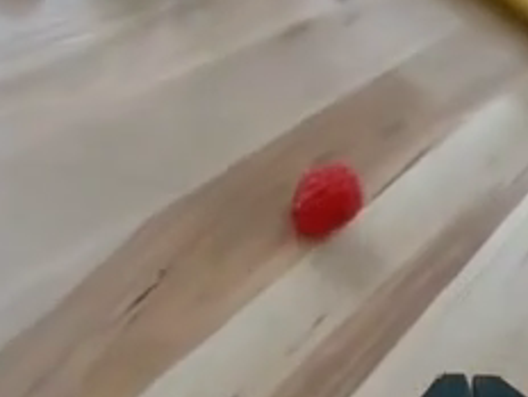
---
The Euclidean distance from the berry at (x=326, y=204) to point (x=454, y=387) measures 16.4cm.
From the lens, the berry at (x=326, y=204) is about 25.8cm away.
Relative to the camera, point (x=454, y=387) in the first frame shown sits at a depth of 9.5cm.
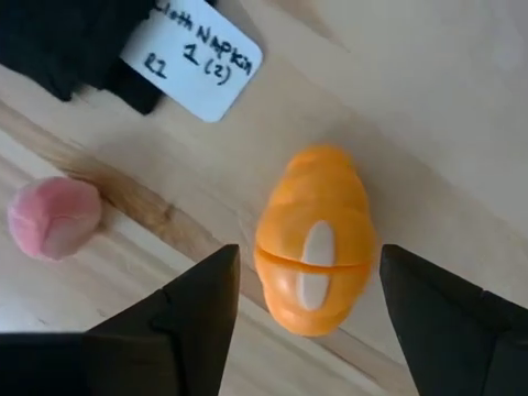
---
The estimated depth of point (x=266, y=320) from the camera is 16.0cm.
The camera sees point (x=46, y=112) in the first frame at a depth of 27.2cm.
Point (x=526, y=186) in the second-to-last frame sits 32.6cm from the camera.
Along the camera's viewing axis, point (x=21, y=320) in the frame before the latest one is 21.5cm out.
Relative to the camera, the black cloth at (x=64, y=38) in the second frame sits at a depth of 13.5cm.
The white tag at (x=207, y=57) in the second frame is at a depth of 13.6cm.
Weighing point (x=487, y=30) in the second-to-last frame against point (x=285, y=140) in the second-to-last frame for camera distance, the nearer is point (x=285, y=140) in the second-to-last frame.
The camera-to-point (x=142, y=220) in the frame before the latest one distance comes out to 25.1cm.
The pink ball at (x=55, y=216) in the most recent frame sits 12.8cm from the camera.
